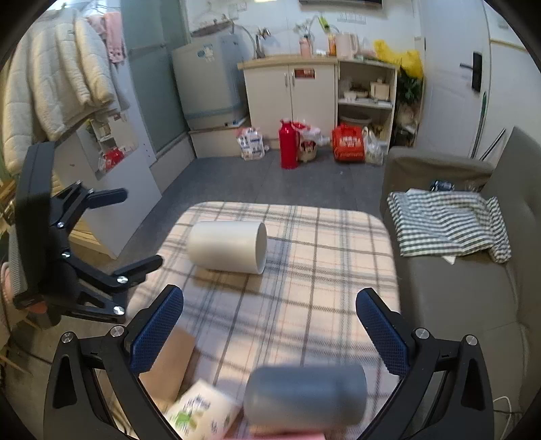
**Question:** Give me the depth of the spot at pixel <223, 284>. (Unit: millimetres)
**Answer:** ~287mm.

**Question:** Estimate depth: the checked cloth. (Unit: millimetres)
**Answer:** ~514mm.

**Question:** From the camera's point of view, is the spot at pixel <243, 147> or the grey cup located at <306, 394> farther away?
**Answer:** The spot at pixel <243, 147>.

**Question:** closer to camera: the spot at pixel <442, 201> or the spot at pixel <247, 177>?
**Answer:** The spot at pixel <442, 201>.

